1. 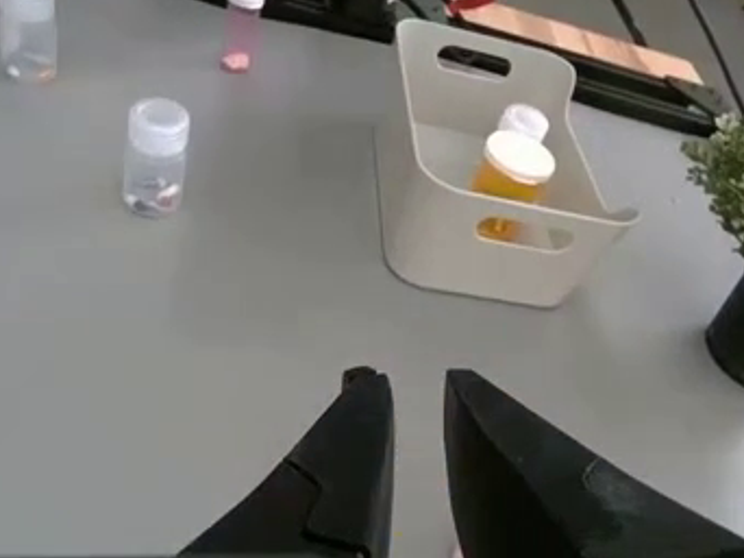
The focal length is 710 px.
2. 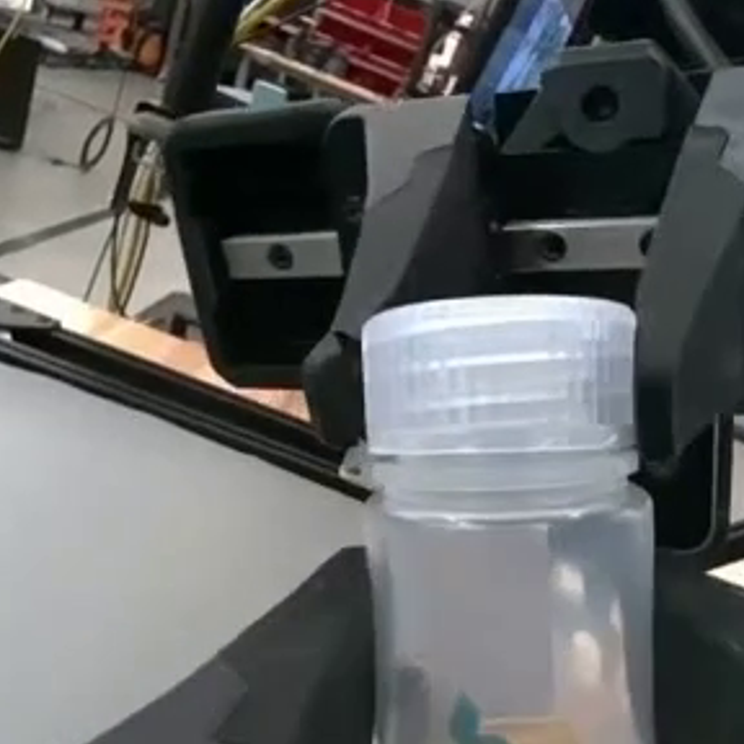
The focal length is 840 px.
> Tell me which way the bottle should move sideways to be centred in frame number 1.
right
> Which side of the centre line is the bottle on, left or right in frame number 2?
right
